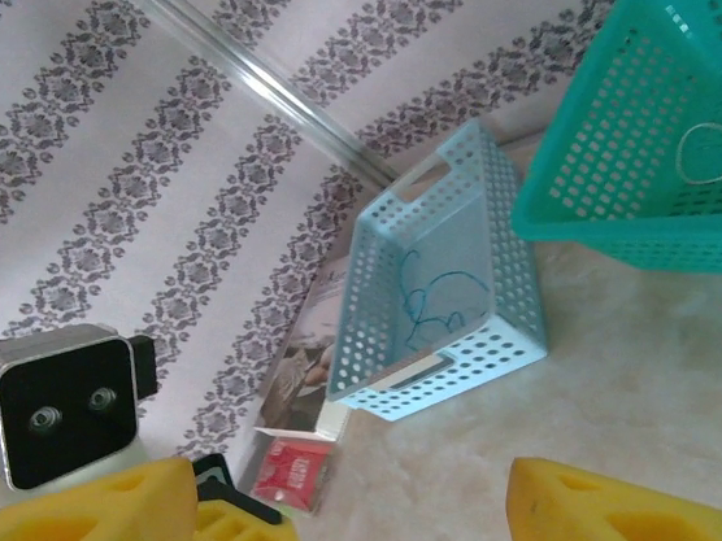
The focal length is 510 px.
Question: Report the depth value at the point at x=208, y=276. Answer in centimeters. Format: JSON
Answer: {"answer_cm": 75.0}

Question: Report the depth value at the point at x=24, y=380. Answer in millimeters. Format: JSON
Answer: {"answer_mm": 144}

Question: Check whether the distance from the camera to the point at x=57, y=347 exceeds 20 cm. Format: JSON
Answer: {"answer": false}

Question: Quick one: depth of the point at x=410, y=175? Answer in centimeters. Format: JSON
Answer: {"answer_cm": 63.6}

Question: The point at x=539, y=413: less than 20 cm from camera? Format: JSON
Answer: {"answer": false}

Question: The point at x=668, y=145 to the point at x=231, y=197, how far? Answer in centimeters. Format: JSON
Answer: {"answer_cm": 56.8}

